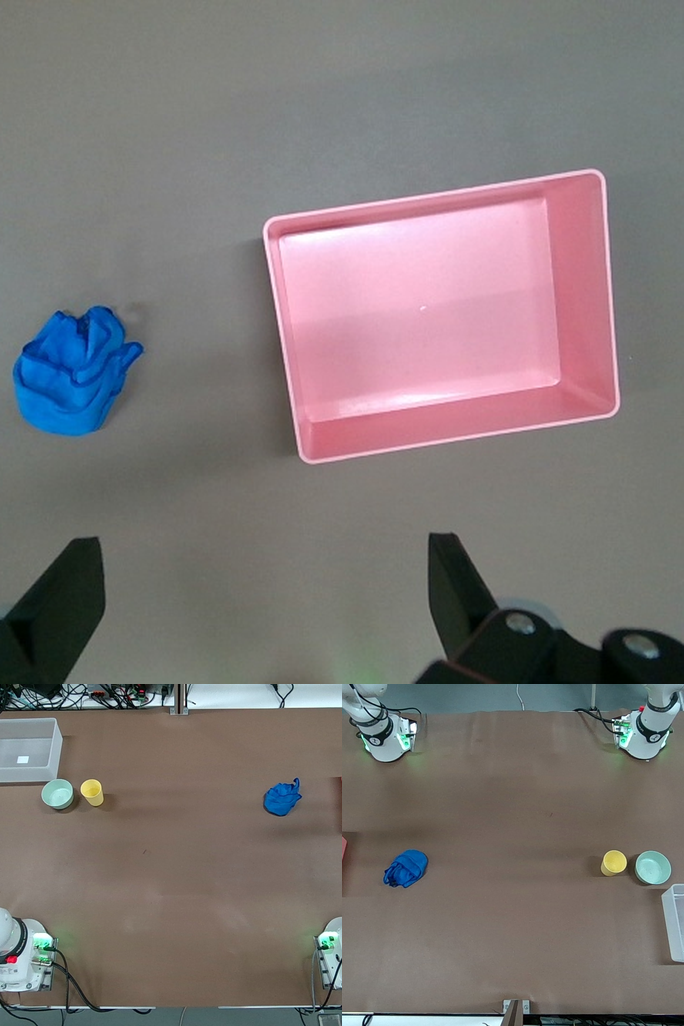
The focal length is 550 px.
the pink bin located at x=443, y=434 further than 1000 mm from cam No
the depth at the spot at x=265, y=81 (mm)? Approx. 580 mm
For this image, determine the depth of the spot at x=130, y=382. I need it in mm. Approx. 616 mm
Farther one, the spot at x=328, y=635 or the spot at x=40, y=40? The spot at x=328, y=635
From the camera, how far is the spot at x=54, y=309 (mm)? Approx. 596 mm
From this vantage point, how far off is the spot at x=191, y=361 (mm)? Approx. 618 mm
